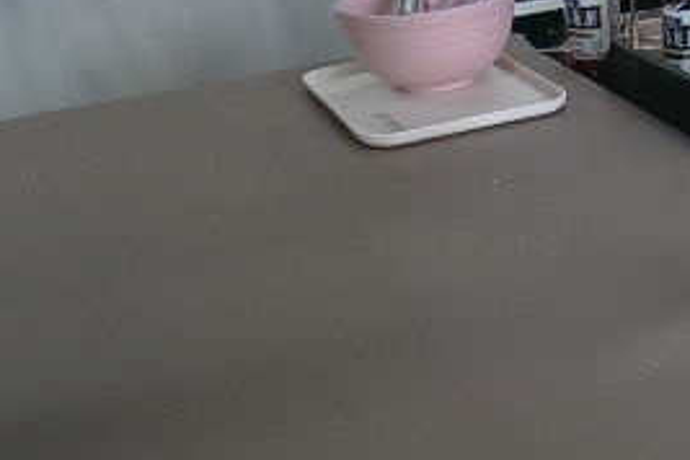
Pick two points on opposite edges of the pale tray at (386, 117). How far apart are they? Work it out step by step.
Physical size ≈ 25.6 cm
Edge pixels: (330, 105), (565, 98)
Apparent size = √((565 − 330)² + (105 − 98)²) = 235 px
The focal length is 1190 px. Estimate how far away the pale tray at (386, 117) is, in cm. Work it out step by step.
Depth = focal length × physical size / apparent size = 1190 × 25.6 / 235 = 129.6 cm
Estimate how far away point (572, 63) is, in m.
1.351
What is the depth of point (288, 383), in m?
0.742
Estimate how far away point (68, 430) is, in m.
0.716
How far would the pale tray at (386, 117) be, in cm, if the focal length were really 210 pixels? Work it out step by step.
Depth = focal length × physical size / apparent size = 210 × 25.6 / 235 = 22.9 cm
